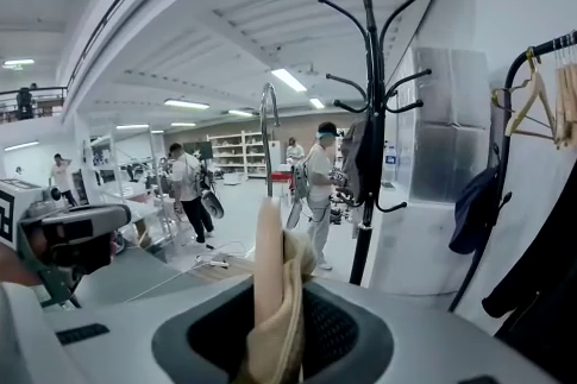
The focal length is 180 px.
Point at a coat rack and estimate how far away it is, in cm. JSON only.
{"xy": [378, 95], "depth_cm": 45.0}
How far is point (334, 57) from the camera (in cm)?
251.5
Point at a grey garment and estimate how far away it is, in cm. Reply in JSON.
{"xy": [320, 207], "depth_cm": 189.2}
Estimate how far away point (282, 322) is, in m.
0.070
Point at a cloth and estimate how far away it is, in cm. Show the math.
Position in the image: (318, 163)
Edge pixels: (318, 144), (318, 200)
Size in pixels = 200 − 144 = 56 px
Actual size ≈ 58.6 cm
Distance = focal length × actual size / size in pixels = 180 × 58.6 / 56 = 188.4 cm
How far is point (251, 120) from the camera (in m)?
5.092
